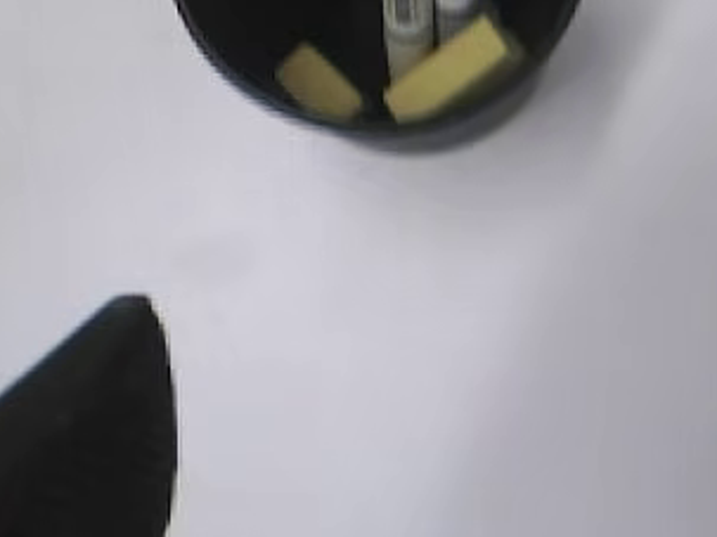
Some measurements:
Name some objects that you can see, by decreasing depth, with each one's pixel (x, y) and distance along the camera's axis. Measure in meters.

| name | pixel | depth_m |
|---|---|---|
| beige eraser | [306, 74] | 0.274 |
| beige eraser | [476, 55] | 0.251 |

